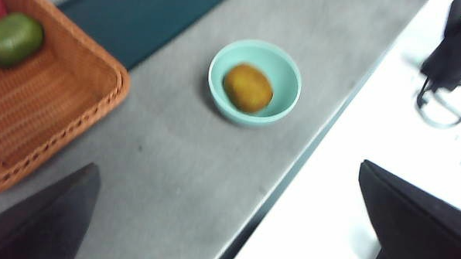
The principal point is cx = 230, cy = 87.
Output the position of the brownish-orange fruit relative to the camera: x, y, z in centimeters, axes x right, y up, z backward.
Answer:
2.3, -0.2, -45.7
